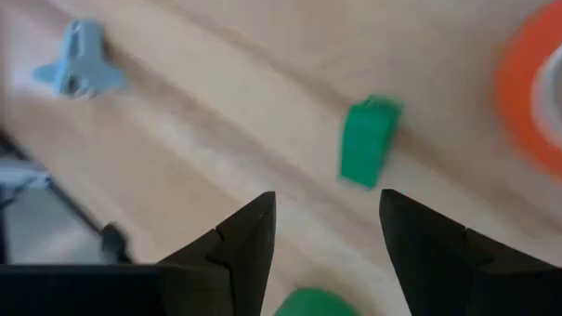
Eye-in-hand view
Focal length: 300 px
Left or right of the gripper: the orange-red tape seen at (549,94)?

Right.

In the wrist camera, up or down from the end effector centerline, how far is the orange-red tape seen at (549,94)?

Up 4.0 centimetres.

